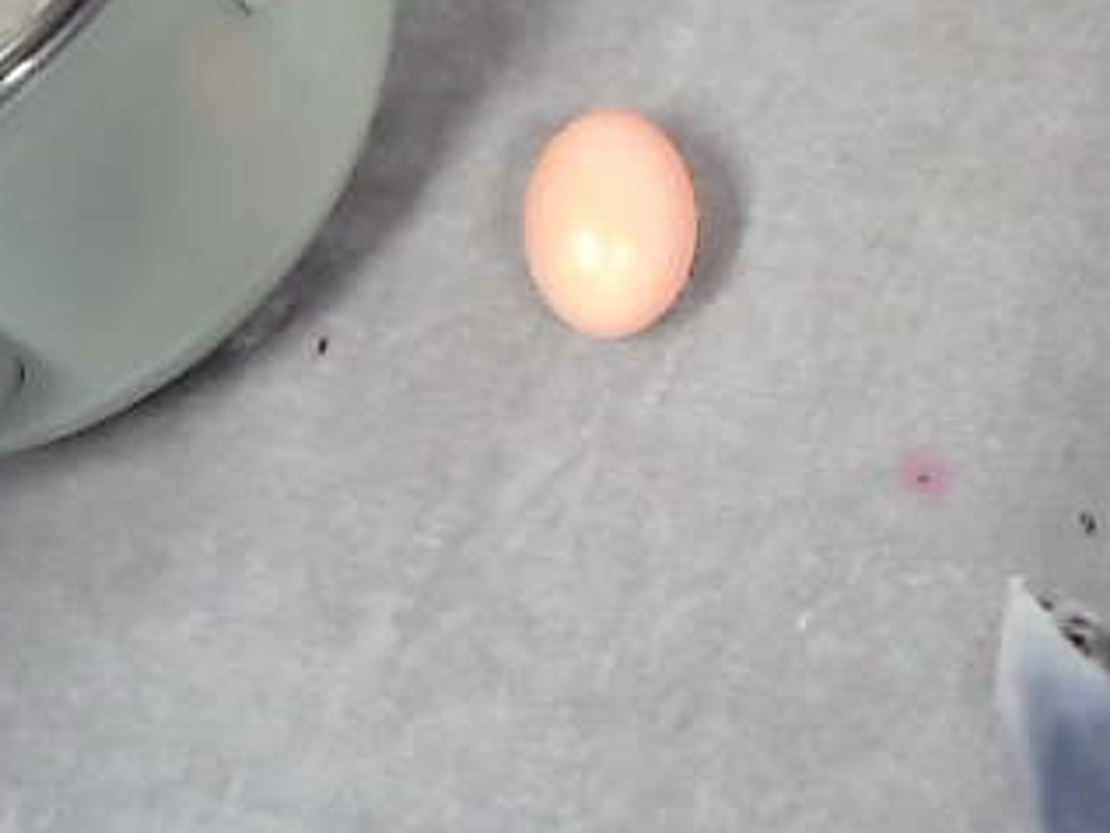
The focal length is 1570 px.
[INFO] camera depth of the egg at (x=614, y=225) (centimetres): 37.3
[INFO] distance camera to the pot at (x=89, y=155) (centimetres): 32.4
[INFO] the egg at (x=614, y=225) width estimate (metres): 0.042
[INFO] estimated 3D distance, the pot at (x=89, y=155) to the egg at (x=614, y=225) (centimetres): 12.2
